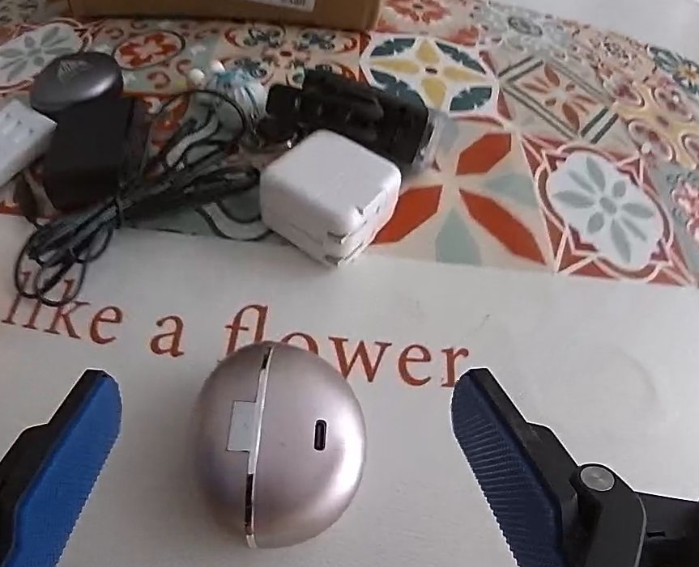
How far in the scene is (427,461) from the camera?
162mm

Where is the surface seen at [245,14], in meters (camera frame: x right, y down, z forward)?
(-0.068, -0.183, 0.300)

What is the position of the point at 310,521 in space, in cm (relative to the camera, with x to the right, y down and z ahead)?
(-0.9, 6.6, 12.7)

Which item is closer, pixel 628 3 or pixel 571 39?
pixel 571 39

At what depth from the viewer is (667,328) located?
7.97 inches

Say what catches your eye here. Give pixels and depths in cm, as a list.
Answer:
- silver egg-shaped case (279, 454): 12.8 cm
- patterned table runner (603, 139): 27.7 cm
- white cube charger (332, 200): 18.1 cm

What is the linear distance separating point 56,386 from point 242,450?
0.083m

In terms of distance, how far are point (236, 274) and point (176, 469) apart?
0.262 ft

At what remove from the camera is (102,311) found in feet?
0.580

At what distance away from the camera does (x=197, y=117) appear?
0.801 ft

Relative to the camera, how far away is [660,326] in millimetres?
203

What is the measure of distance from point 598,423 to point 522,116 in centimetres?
18.6

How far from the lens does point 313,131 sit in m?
0.225

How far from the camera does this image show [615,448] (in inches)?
6.67

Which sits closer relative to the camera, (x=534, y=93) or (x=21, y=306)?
(x=21, y=306)

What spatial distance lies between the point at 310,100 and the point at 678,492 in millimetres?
230

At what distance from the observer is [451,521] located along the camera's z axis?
0.151 metres

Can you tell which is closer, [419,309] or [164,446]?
[164,446]
